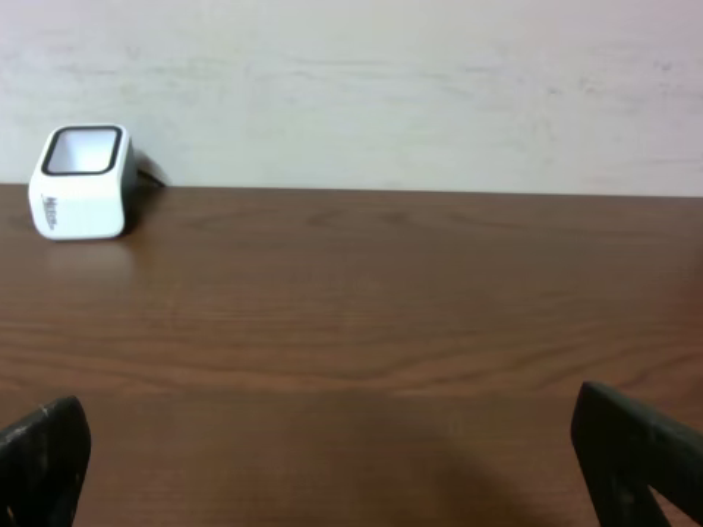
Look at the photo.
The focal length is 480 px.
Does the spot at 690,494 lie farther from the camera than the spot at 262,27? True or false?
false
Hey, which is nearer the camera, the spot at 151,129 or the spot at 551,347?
spot at 551,347
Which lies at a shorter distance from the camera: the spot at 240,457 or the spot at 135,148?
spot at 240,457
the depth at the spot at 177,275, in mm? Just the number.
425
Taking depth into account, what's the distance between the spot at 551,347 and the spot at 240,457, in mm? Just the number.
243
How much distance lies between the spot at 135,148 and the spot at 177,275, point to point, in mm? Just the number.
236
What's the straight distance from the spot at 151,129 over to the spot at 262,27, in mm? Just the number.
181
